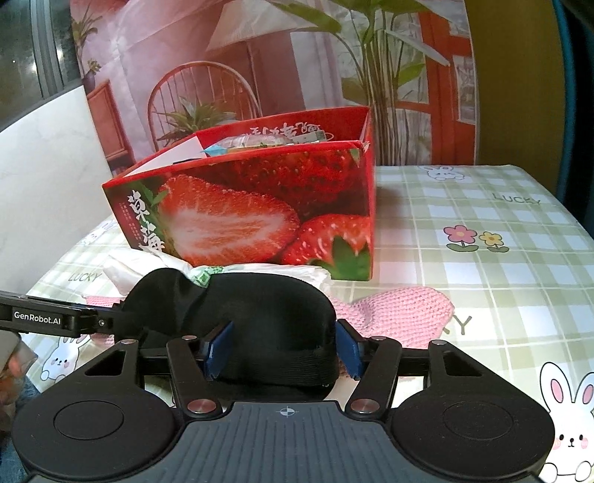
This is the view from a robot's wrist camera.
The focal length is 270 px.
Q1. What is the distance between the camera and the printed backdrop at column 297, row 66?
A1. The camera is 51.5 cm from the printed backdrop at column 297, row 66.

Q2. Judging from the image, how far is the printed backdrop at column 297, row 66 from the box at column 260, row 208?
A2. It's about 48.5 cm.

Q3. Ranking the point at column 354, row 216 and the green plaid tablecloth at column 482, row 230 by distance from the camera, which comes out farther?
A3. The green plaid tablecloth at column 482, row 230 is deeper.

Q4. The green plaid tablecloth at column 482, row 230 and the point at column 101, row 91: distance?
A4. It comes to 117.7 cm.

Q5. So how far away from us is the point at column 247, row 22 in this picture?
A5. Its depth is about 47.1 cm.

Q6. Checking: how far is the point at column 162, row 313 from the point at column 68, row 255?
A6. 49.2 cm or so.

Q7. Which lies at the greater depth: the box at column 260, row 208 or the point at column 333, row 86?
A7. Farther: the point at column 333, row 86

